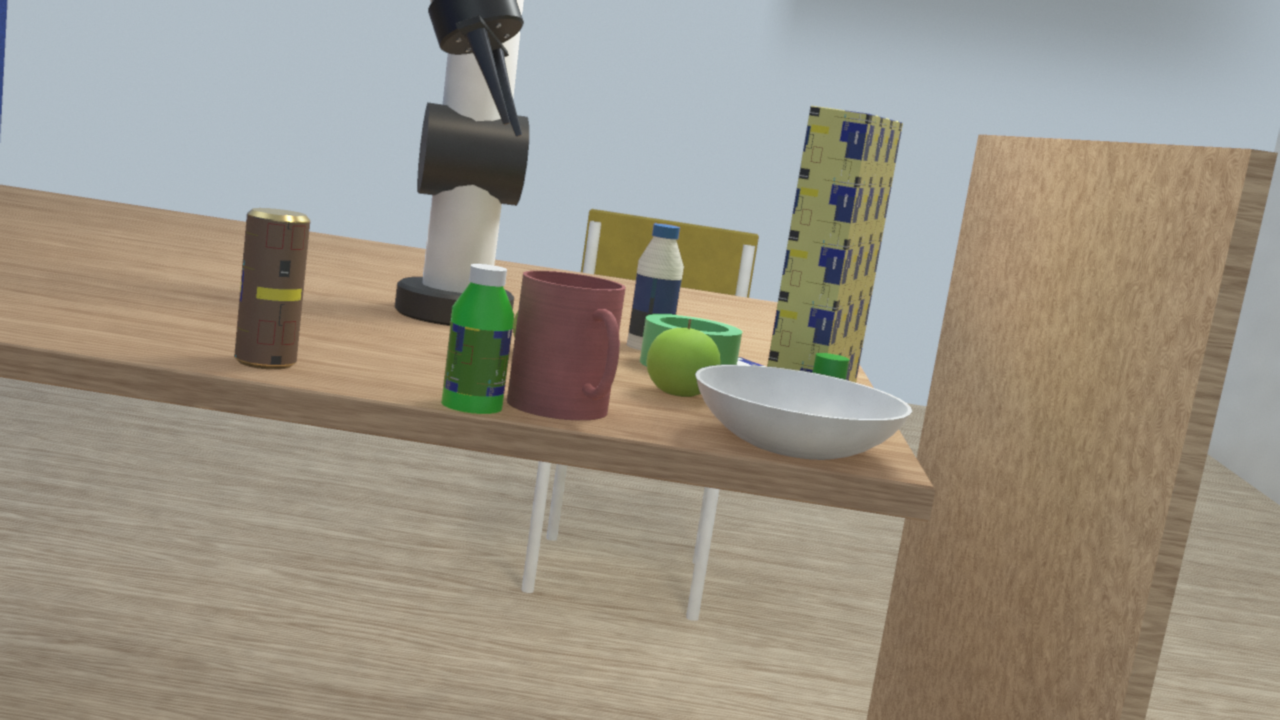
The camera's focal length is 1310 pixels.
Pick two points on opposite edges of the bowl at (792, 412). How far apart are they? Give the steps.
Physical span ≈ 16.1 cm
Opposite edges: (703, 398), (897, 430)
Span in pixels = √((897 - 703)² + (430 - 398)²) = 197 px
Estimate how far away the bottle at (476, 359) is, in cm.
108.0
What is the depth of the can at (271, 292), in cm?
111.3
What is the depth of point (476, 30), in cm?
113.5
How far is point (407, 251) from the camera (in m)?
2.01
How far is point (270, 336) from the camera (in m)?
1.12
